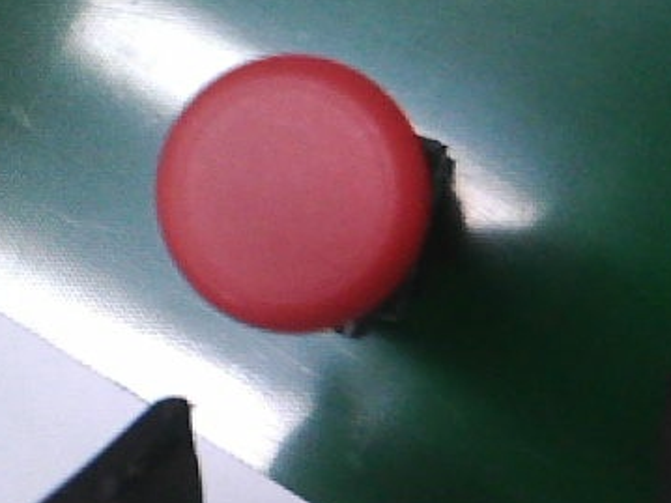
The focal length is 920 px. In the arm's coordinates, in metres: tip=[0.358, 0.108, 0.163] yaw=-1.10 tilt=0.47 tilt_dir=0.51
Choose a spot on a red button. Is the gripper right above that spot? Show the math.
Red button: at (296, 174)
Where the gripper would land: (449, 399)
Offset right in the picture ≈ -0.016 m
Offset up in the picture ≈ 0.035 m
Picture right, in the arm's axes = (cos(yaw), sin(yaw)) = (cos(-1.10), sin(-1.10)) = (0.454, -0.891)
Picture up, in the arm's axes = (-sin(yaw), cos(yaw)) = (0.891, 0.454)
Move = offset right × picture right + offset up × picture up = -0.016 × (0.454, -0.891) + 0.035 × (0.891, 0.454) = (0.024, 0.030) m
Goal = tip + move = (0.358, 0.108) + (0.024, 0.030) = (0.382, 0.138) m
Length of the move = √(0.024² + 0.030²) = 0.038 m
Lined up (within 0.02 m)? 0.038 ≥ 0.02, so no
